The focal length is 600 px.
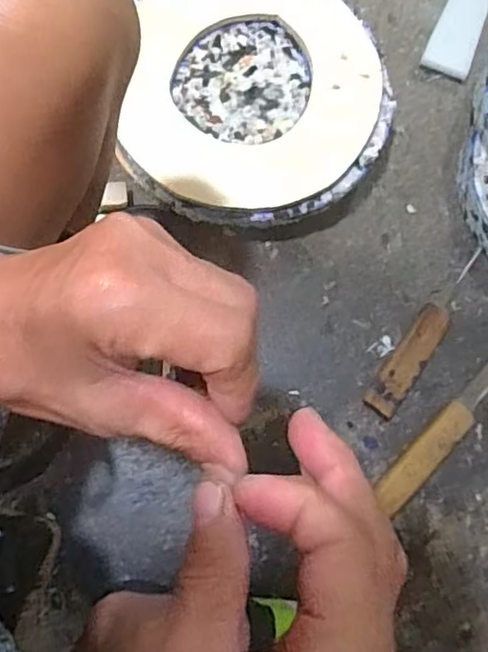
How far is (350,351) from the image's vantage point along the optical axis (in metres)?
0.678

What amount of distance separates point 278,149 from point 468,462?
1.259 ft

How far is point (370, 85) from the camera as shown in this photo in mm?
630

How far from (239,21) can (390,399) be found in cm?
45.1

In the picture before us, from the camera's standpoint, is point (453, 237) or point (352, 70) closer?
point (352, 70)

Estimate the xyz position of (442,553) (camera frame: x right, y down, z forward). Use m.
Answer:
(0.197, 0.219, 0.656)

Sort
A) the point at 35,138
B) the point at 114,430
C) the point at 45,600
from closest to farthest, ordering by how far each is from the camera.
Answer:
the point at 114,430
the point at 35,138
the point at 45,600

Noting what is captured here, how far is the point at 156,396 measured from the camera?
21.0cm

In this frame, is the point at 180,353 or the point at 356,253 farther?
the point at 356,253

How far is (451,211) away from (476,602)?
40.4 centimetres

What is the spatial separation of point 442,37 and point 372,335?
1.324 ft

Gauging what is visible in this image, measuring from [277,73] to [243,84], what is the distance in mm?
43

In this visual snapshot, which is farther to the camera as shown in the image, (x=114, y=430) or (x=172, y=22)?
(x=172, y=22)

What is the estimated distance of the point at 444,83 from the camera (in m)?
0.743

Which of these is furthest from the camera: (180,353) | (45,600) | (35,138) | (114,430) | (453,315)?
(453,315)

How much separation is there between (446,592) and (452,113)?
53.6cm

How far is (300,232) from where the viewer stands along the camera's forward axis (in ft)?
2.285

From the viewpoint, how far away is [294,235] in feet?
2.285

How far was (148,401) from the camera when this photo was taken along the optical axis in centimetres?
20.9

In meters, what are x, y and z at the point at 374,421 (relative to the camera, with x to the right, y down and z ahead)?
(0.137, 0.096, 0.671)

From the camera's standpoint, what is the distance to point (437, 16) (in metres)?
0.746

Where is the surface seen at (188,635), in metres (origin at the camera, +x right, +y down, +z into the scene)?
(-0.017, 0.087, 0.191)

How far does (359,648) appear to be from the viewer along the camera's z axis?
0.600 ft
